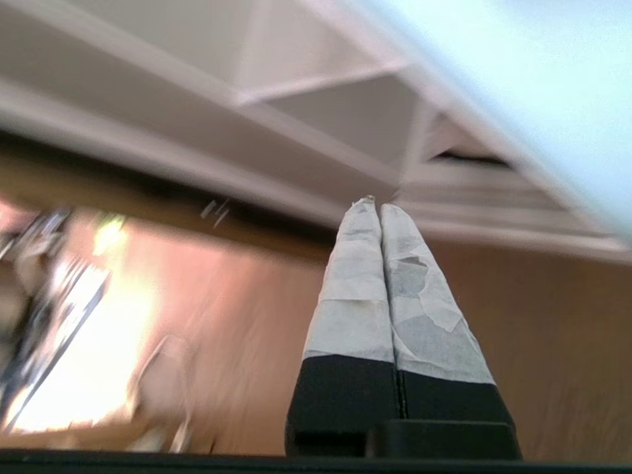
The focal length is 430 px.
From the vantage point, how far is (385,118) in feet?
2.92

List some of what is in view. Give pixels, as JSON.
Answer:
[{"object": "door", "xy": [572, 85]}]

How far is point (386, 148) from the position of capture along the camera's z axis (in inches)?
35.78

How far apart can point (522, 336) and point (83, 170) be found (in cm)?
81.5

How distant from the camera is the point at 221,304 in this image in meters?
1.59

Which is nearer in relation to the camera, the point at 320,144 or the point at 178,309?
the point at 320,144

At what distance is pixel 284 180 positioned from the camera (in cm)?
78.5

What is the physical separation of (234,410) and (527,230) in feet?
3.54

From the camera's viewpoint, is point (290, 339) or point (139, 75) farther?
point (290, 339)

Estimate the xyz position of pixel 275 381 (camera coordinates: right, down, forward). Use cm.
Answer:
(-11.9, 43.4, 128.1)

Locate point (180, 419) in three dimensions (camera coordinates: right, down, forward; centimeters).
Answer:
(-51.1, 69.3, 163.0)

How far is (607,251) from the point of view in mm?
659

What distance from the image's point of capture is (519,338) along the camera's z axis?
788 mm

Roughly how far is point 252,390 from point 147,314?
3.062 ft

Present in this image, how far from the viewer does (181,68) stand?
0.64 m

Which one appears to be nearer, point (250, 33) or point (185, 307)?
point (250, 33)

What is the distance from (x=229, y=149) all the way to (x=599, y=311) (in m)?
0.69

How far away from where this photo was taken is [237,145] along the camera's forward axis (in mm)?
721
